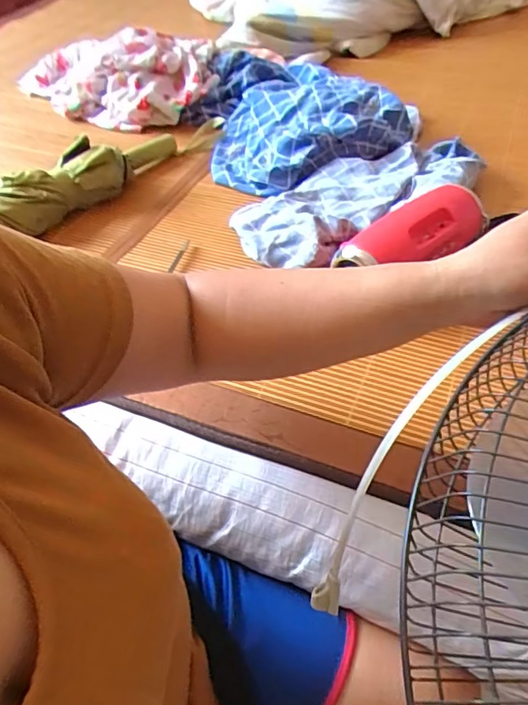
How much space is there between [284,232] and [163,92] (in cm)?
47.6

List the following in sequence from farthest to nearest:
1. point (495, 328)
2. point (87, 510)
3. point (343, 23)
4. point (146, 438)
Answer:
1. point (343, 23)
2. point (146, 438)
3. point (495, 328)
4. point (87, 510)

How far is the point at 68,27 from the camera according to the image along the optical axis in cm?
137.9

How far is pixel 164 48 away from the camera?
3.150ft

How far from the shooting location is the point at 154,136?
2.973 feet

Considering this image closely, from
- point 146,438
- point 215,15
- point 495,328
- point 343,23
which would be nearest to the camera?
point 495,328

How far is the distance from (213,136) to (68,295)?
68.6cm

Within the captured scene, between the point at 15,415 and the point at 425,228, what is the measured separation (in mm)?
460

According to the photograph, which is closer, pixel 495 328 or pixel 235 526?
pixel 495 328

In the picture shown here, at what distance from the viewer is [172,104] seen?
921 mm

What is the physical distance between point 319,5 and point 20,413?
4.156 feet

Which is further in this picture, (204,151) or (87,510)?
(204,151)

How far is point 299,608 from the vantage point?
0.496 meters

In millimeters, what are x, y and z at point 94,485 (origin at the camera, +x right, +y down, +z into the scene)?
(-89, 70, 271)

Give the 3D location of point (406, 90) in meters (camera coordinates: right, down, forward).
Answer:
(0.284, -0.524, 1.031)

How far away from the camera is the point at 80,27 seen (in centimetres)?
140.2

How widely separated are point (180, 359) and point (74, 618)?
207 mm

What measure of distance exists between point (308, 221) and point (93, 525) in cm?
46.5

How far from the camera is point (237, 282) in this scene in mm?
389

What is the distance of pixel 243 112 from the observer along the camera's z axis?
902mm

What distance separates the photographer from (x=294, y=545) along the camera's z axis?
1.517 feet

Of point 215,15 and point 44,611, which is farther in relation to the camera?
point 215,15

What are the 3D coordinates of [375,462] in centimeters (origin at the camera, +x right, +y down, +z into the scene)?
(7.7, 7.6, 35.5)
